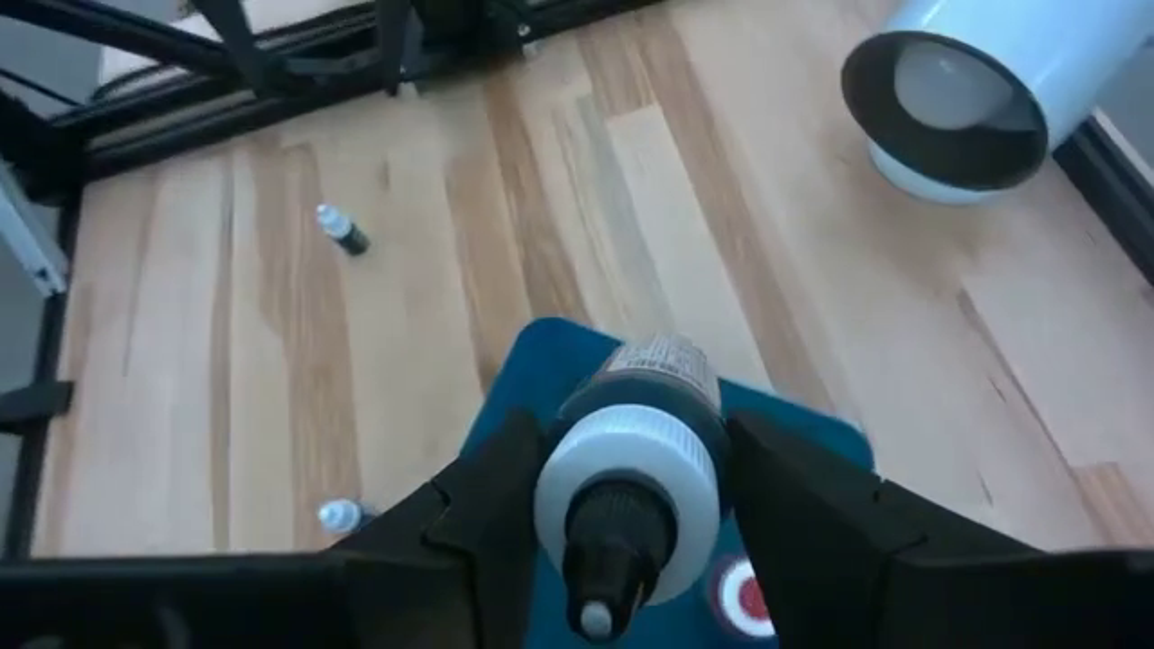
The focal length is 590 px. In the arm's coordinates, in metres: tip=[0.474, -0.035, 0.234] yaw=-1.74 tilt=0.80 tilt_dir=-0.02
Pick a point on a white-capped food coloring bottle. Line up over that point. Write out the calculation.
White-capped food coloring bottle: at (631, 473)
Going straight down, the gripper lands at: (636, 428)
Offset right in the image ≈ 0.000 m
Offset up in the image ≈ -0.013 m
Image right, in the arm's axes = (cos(yaw), sin(yaw)) = (cos(-1.74), sin(-1.74)) = (-0.168, -0.986)
Image up, in the arm's axes = (-sin(yaw), cos(yaw)) = (0.986, -0.168)
Move = offset right · image right + offset up · image up = 0.000 · (-0.168, -0.986) + (-0.013) · (0.986, -0.168) = (-0.013, 0.002) m
New position = tip + move = (0.474, -0.035) + (-0.013, 0.002) = (0.461, -0.033) m
Length of the move = √((-0.013)² + 0.002²) = 0.013 m
Lined up before moving (within 0.02 m)? 0.013 < 0.02, so yes
